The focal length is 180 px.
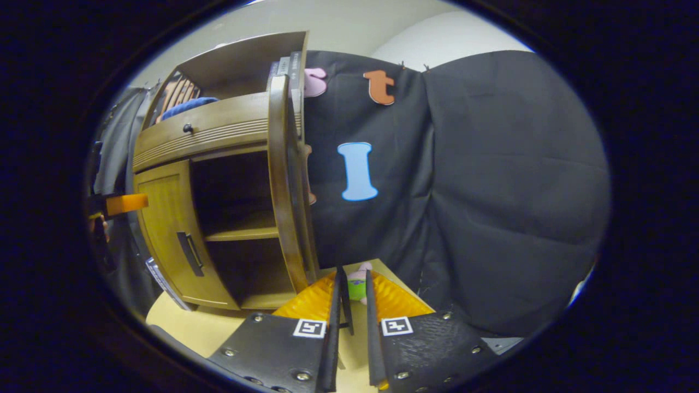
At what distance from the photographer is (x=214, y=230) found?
1.324 ft

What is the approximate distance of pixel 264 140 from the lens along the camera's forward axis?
1.073 ft

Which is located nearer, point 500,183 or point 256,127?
point 256,127

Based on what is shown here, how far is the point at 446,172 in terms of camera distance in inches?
32.45

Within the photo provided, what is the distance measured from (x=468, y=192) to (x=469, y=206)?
2.81 inches

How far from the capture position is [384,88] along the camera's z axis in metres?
0.813

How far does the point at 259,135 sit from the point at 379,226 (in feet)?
2.529

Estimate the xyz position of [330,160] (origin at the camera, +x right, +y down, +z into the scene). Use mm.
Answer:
(-90, -217, 806)

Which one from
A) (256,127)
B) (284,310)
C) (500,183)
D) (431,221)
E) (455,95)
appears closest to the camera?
(284,310)

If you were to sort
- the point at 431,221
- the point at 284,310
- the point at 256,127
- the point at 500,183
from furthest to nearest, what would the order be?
the point at 431,221 > the point at 500,183 > the point at 256,127 > the point at 284,310

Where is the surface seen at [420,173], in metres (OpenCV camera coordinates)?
(0.399, -0.171, 0.923)

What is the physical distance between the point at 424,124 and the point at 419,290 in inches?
51.89

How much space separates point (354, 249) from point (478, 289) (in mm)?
740

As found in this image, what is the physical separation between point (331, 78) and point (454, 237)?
3.843 ft

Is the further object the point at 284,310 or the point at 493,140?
the point at 493,140

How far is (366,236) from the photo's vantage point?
920 mm

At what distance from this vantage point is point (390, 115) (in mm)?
848

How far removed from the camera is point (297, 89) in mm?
334

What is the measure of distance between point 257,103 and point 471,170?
877 millimetres

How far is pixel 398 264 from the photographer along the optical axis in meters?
1.031

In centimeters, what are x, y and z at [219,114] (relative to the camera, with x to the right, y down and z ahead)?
(-30.8, -23.0, 28.1)

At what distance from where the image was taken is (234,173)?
24.31 inches

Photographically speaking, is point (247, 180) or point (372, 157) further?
point (372, 157)
